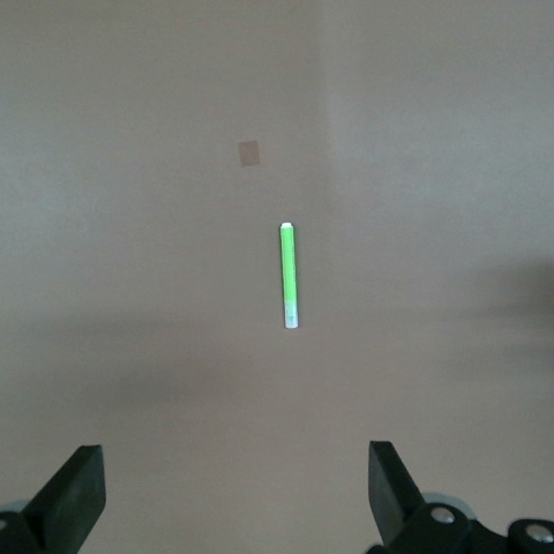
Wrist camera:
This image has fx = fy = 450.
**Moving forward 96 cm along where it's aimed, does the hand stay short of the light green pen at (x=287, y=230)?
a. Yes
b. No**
b. No

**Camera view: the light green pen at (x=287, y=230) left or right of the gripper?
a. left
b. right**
b. right

